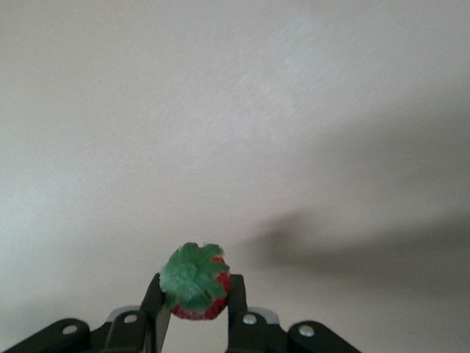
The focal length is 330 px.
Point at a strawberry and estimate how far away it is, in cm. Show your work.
Pixel: (194, 278)
Opposite edges: (195, 243), (195, 320)
Size in pixels = 320 - 243 = 77 px
Actual size ≈ 3.2 cm
Depth = focal length × actual size / size in pixels = 330 × 3.2 / 77 = 13.7 cm
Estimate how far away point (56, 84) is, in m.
0.25
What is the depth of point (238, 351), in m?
0.09
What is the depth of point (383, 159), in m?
0.17
